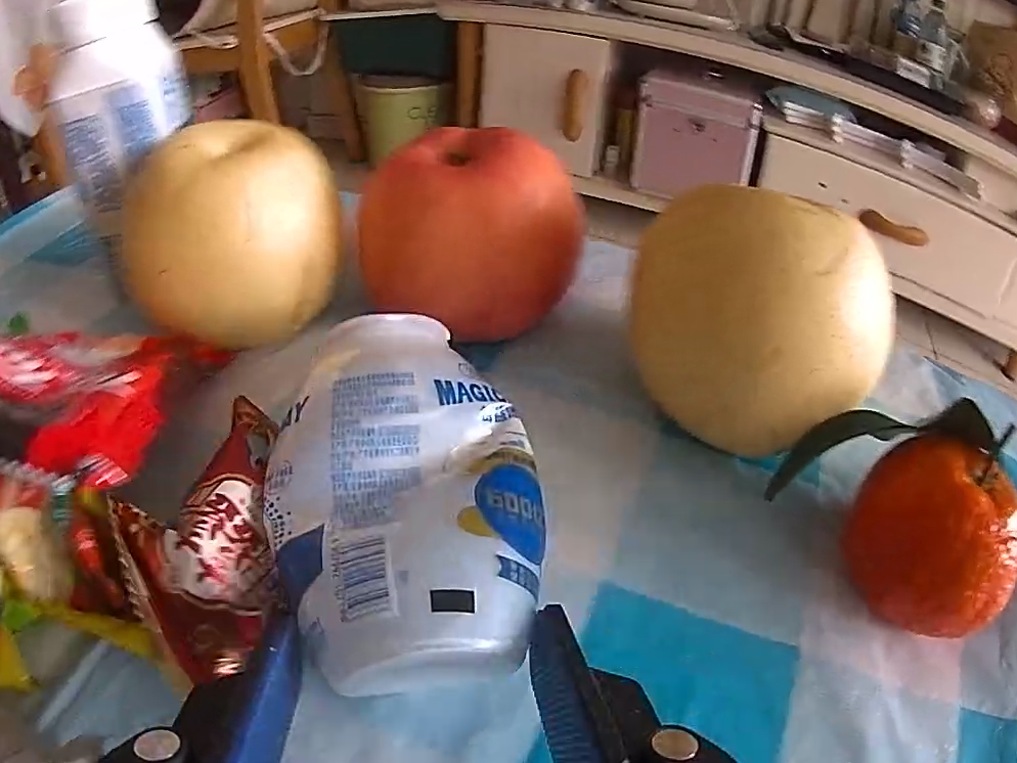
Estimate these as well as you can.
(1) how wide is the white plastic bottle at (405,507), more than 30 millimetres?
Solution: Yes.
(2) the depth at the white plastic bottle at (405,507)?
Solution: 122 millimetres.
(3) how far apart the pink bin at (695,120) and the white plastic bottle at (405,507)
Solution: 1085 millimetres.
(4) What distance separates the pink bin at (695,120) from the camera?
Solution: 882 millimetres.
